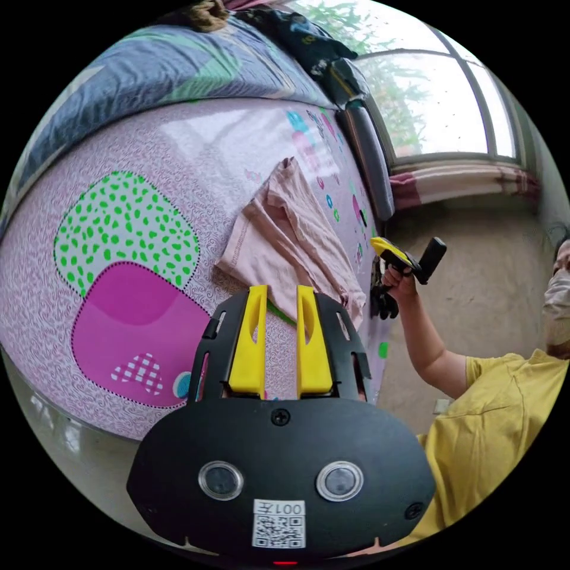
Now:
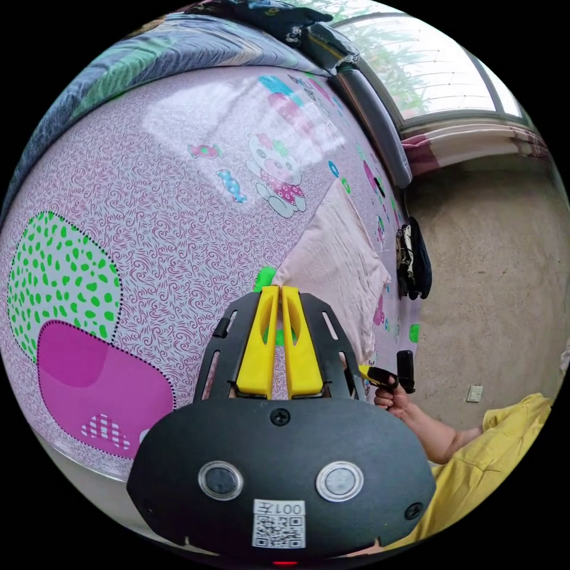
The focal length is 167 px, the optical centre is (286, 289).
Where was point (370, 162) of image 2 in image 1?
[359, 196]
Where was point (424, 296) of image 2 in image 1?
[393, 316]
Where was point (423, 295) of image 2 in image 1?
[392, 316]
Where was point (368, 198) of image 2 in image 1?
[352, 227]
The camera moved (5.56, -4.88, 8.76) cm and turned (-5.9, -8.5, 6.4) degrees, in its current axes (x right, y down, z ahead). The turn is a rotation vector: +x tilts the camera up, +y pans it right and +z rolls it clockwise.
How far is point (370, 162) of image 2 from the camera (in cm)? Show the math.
Match in image 1: (359, 196)
Lens distortion: too large to triangulate
Depth ≈ 67.6 cm
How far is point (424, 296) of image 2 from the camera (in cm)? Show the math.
Match in image 1: (393, 316)
Lens distortion: too large to triangulate
Depth ≈ 80.4 cm
